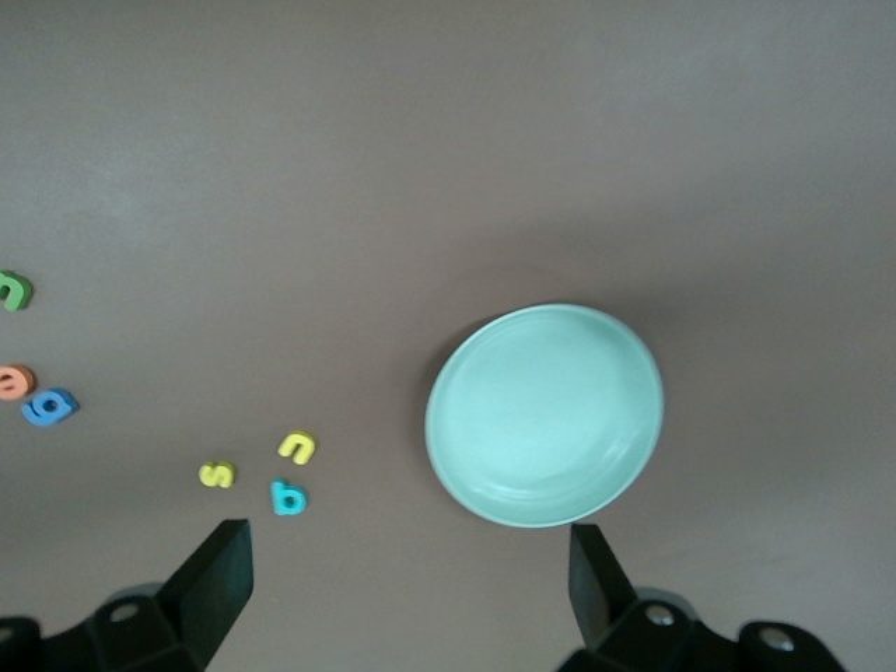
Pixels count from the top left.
The distance from the fingertips to the blue plate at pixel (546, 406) is 317 mm.
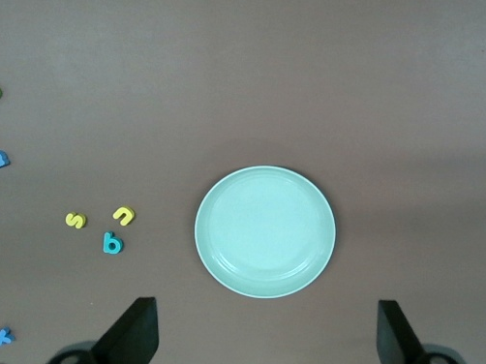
The distance from the fingertips to the blue plate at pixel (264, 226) is 387 mm.
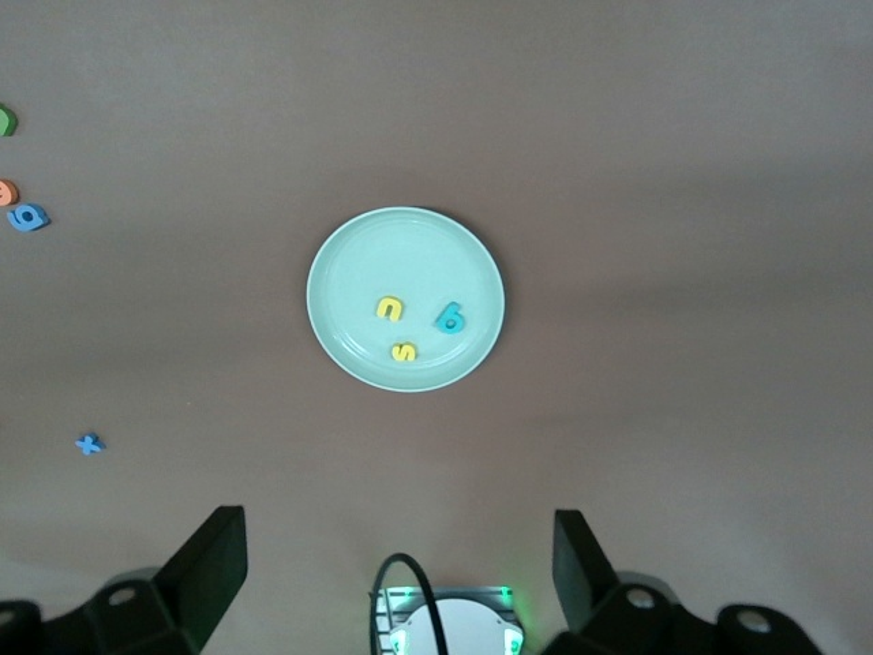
The distance from the fingertips to the blue plate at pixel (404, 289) is 397 mm.
